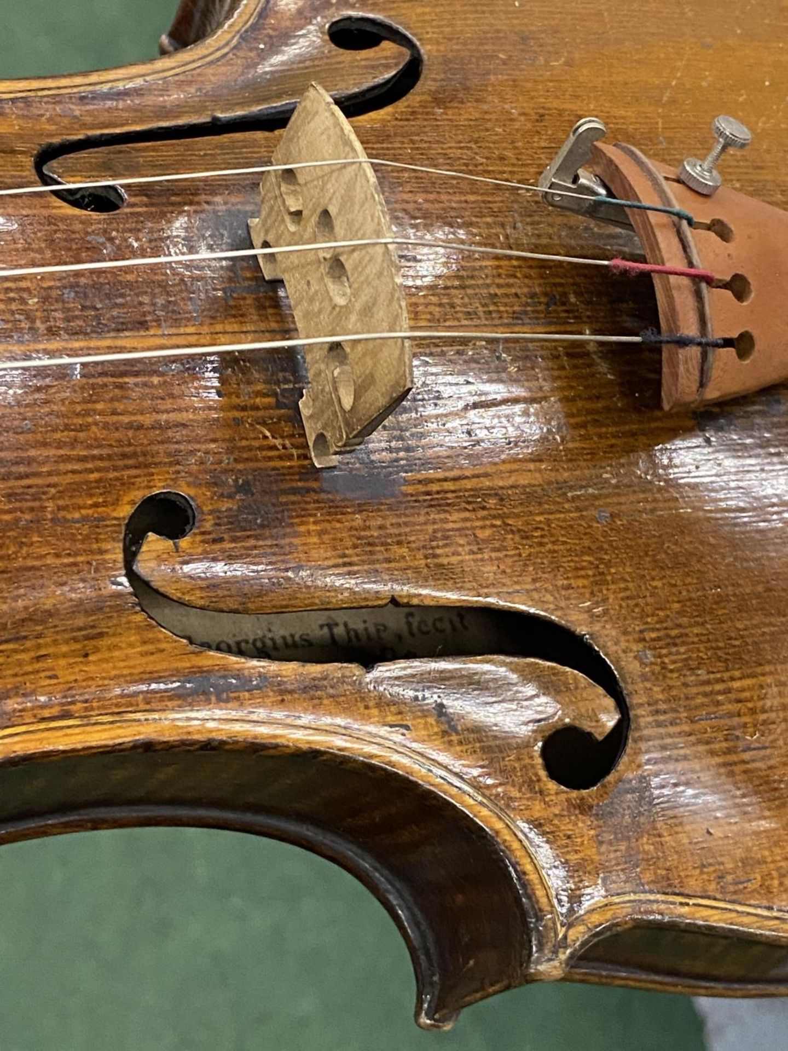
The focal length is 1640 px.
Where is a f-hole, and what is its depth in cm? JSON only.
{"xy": [383, 639], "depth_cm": 21.3}
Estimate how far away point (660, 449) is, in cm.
22.2
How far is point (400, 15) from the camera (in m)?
0.237
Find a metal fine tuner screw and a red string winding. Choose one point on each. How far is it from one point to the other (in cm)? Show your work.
Metal fine tuner screw: at (708, 167), depth: about 22.1 cm
Red string winding: at (661, 269), depth: about 21.2 cm
Gap in the image plane: about 1.7 cm
Depth gap = 22.1 - 21.2 = 0.9 cm
Straight-line distance = sqrt(gap in the image plane^2 + depth gap^2) = sqrt(1.7^2 + 0.9^2) = 1.9 cm
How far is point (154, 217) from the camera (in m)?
0.209
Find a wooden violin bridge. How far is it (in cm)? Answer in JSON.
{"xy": [334, 276], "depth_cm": 19.7}
